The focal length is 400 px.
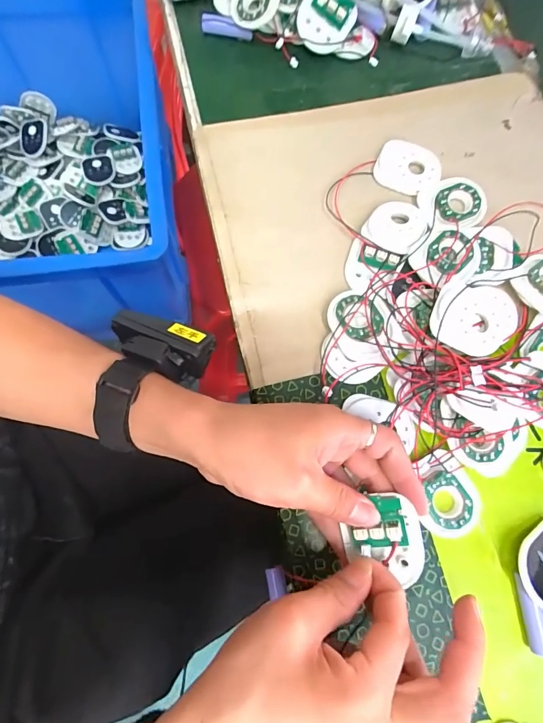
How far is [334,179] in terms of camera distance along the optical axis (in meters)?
0.355

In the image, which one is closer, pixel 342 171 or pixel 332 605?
pixel 332 605

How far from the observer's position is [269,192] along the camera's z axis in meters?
0.358

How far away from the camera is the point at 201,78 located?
1.335 feet

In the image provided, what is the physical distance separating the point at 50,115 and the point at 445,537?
824 millimetres

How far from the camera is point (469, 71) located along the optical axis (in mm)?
388

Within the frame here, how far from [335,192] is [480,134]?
15.0 cm

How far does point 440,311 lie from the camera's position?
0.937ft

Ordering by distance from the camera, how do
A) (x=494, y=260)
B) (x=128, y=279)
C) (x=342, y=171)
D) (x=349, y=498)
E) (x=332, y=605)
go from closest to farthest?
(x=332, y=605) < (x=349, y=498) < (x=494, y=260) < (x=342, y=171) < (x=128, y=279)

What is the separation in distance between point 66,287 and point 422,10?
44.8cm

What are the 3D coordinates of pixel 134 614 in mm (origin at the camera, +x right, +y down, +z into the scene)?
(-119, 219, 344)

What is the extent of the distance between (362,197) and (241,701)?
35.8 cm

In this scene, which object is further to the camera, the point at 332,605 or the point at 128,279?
the point at 128,279

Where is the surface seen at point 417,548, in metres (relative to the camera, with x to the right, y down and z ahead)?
(0.090, 0.115, 0.244)

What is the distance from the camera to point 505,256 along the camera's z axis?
315mm

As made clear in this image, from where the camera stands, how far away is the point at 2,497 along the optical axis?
0.331 meters

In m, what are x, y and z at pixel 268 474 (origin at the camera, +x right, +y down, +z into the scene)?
(-0.002, 0.062, 0.218)

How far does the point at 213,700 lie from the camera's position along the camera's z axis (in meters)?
0.187

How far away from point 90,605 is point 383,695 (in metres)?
0.266

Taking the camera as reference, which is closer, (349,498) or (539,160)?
(349,498)

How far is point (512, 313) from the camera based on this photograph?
307 mm

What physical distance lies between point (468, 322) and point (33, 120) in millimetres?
742

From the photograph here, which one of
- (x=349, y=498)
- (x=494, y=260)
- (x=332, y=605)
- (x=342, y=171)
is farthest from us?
(x=342, y=171)
